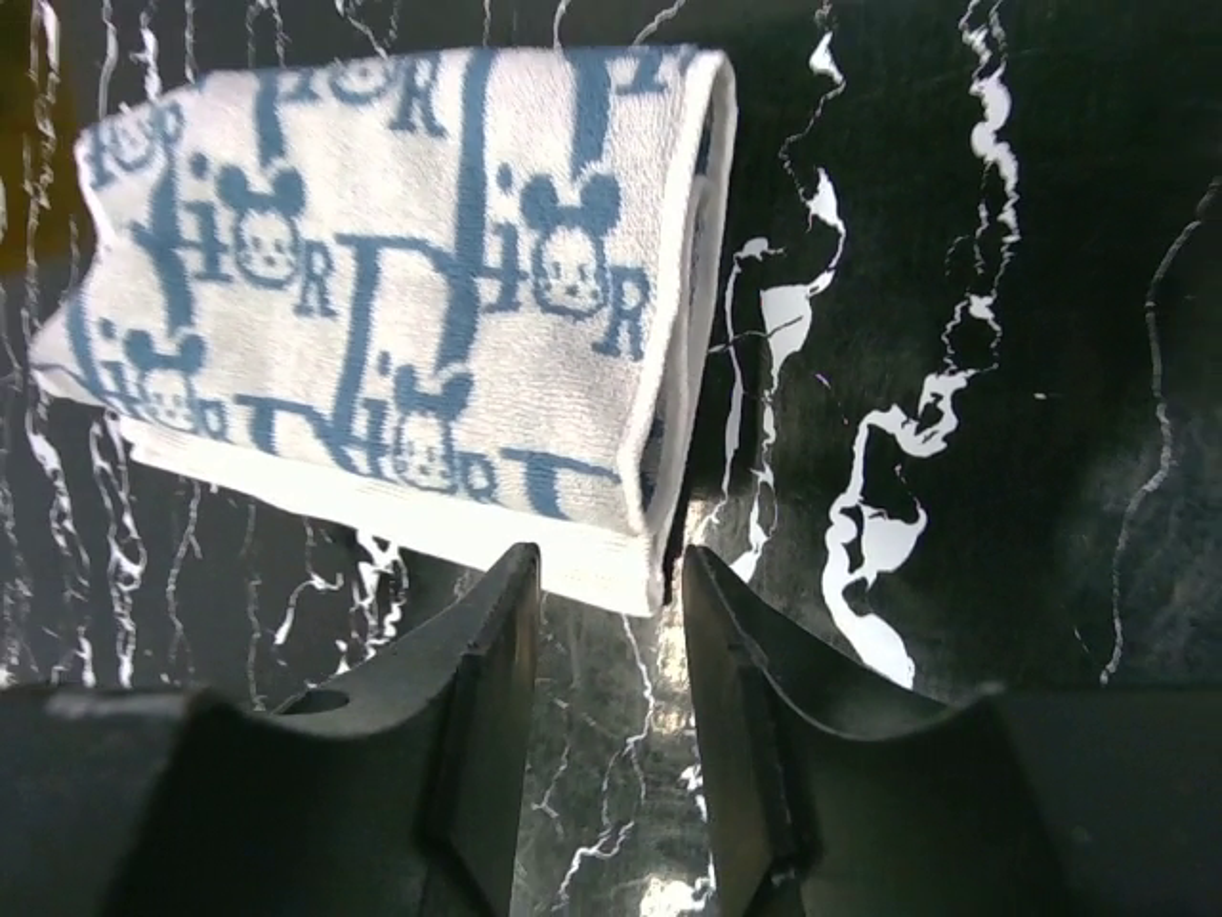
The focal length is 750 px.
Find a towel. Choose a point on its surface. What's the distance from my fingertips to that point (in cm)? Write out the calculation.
Where the fingertips would meet: pixel (609, 564), depth: about 14.9 cm
Towel: pixel (392, 297), depth: about 21.9 cm
Forward = object depth - fingertip depth = 21.9 - 14.9 = 7.0 cm
Right of the fingertips: about -6.5 cm
Down from the fingertips: about -6.9 cm
Straight-line distance = sqrt(forward^2 + right^2 + down^2) = sqrt(7.0^2 + (-6.5)^2 + (-6.9)^2) = 11.8 cm
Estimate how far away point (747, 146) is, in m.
0.192
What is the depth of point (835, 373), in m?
0.188
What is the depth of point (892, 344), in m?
0.182
